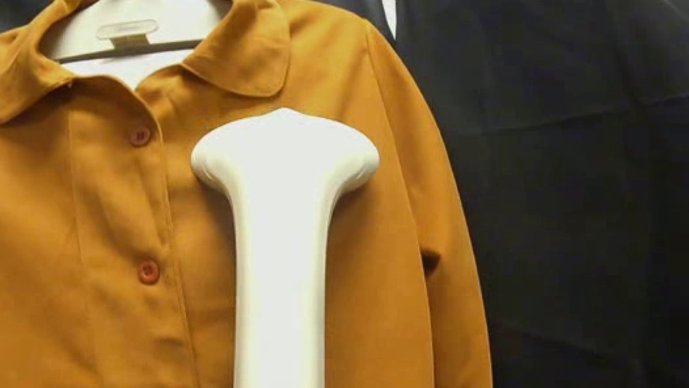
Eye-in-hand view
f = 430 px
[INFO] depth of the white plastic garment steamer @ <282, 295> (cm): 13
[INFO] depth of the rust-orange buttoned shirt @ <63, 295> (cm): 22
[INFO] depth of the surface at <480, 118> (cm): 81
